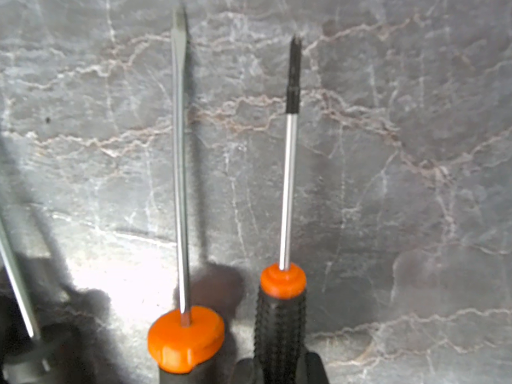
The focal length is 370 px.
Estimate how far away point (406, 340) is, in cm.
10.3
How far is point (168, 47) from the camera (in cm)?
9.0
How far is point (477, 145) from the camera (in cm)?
8.9
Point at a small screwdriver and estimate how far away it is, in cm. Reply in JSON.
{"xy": [281, 294], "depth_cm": 8.3}
